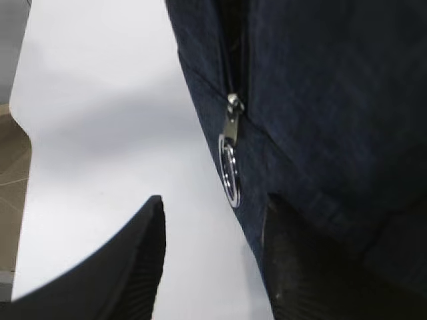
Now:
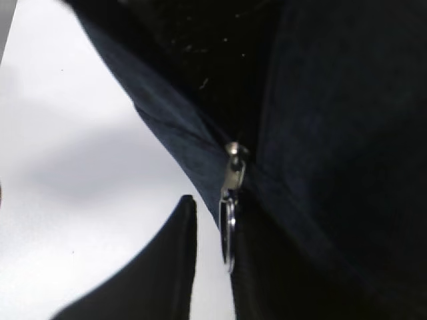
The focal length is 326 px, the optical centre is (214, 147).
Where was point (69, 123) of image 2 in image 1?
[78, 97]
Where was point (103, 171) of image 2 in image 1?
[111, 139]
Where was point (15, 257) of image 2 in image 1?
[29, 209]
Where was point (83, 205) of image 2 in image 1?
[92, 167]
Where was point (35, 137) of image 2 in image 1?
[46, 108]
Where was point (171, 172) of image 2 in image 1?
[174, 141]
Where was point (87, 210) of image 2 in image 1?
[97, 171]
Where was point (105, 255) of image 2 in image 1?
[114, 208]
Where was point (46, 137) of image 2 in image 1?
[57, 108]
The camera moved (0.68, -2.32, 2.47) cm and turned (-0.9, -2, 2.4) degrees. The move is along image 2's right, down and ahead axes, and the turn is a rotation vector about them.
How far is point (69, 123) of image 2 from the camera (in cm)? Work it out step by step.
Same point in image 1: (78, 97)
Lens distortion: small
Without the rotation = (78, 97) rotated by (0.9, 2, -2.4) degrees = (89, 98)
Disparity in y = 98 - 123 = -25 px
Pixels from centre = 98 - 147 = -49 px
Depth = (focal length * move down - pixels from centre * move ahead) / disparity = (326 * (-2.32) - (-49) * 2.47) / (-25) = (-756.32 - (-121.03)) / (-25) = -635.29 / (-25) = 25.4 cm
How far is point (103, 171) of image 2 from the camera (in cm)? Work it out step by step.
Same point in image 1: (111, 139)
Lens distortion: small
Without the rotation = (111, 139) rotated by (0.9, 2, -2.4) degrees = (123, 138)
Disparity in y = 138 - 171 = -33 px
Pixels from centre = 138 - 147 = -9 px
Depth = (focal length * move down - pixels from centre * move ahead) / disparity = (326 * (-2.32) - (-9) * 2.47) / (-33) = (-756.32 - (-22.23)) / (-33) = -734.09 / (-33) = 22.2 cm
